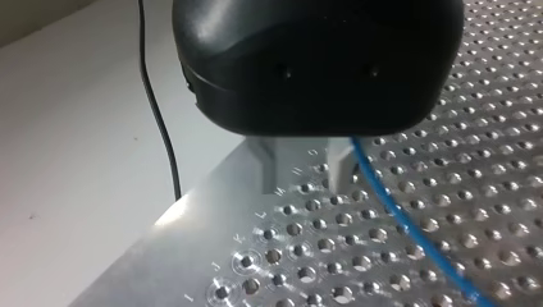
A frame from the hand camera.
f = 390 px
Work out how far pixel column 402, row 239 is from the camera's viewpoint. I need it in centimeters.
approx. 20.5cm
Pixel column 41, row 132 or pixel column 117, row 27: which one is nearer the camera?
pixel column 41, row 132
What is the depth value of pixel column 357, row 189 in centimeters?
approx. 23.2cm
